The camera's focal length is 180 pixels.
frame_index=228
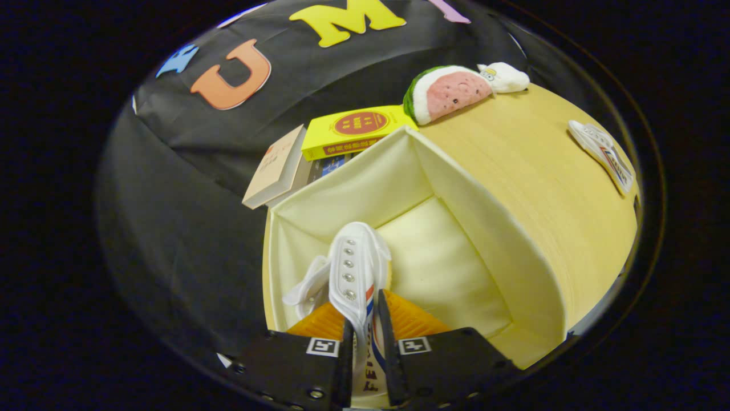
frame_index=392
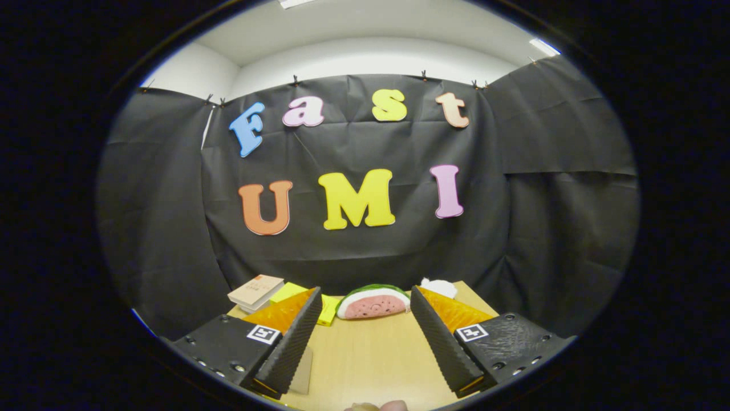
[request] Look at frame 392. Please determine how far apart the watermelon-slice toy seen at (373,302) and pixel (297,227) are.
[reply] Best guess: 548 millimeters.
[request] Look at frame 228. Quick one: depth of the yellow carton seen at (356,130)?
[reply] About 372 millimeters.
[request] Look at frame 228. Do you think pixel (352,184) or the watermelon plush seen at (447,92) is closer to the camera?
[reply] Pixel (352,184).
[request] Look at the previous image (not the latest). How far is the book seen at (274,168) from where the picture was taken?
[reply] Around 396 millimeters.
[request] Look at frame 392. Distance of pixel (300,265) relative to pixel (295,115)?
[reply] That's roughly 942 millimeters.
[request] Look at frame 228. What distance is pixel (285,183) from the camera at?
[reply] The camera is 371 millimeters from pixel (285,183).
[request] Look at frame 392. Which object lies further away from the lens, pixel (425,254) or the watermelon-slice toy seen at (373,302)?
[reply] Pixel (425,254), I'd say.
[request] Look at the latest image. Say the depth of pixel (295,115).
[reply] Maybe 845 millimeters.
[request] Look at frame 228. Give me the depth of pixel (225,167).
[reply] Its depth is about 590 millimeters.
